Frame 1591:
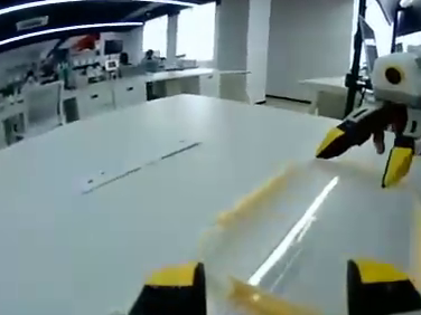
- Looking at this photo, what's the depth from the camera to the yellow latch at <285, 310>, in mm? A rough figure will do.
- 159 millimetres
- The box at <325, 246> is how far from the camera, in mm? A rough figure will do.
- 222 millimetres
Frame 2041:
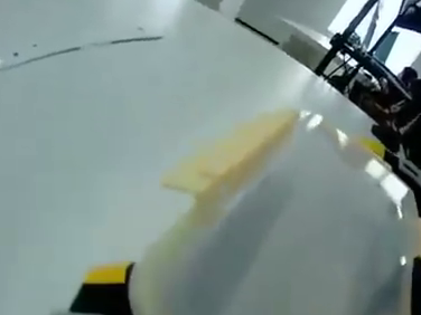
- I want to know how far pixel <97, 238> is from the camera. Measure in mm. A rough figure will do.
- 131 millimetres
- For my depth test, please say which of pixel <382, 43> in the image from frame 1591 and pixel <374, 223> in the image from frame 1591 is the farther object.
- pixel <382, 43> in the image from frame 1591
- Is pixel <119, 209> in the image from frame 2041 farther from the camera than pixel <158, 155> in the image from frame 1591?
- no
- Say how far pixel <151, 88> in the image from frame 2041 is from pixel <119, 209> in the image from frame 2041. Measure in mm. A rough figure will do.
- 159 millimetres
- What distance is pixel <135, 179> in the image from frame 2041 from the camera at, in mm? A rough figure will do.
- 173 millimetres
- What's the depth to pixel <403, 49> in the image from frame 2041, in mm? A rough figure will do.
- 2950 millimetres
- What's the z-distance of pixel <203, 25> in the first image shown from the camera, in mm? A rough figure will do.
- 5147 millimetres
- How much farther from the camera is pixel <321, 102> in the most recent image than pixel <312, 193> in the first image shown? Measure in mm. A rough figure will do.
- 145 millimetres
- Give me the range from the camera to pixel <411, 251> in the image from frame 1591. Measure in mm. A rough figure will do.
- 179 millimetres
